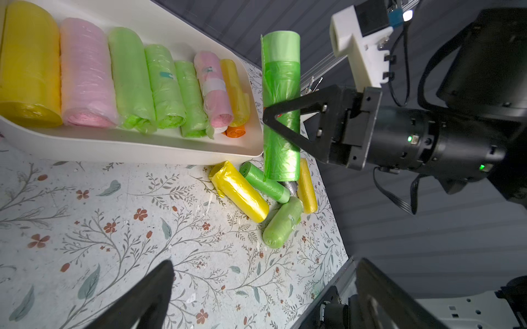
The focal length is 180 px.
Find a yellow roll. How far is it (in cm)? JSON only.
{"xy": [231, 185], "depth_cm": 34.8}
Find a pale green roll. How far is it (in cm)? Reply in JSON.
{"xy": [171, 111], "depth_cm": 29.4}
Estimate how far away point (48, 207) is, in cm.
20.2
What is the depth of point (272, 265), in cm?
41.0
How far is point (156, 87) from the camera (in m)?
0.299
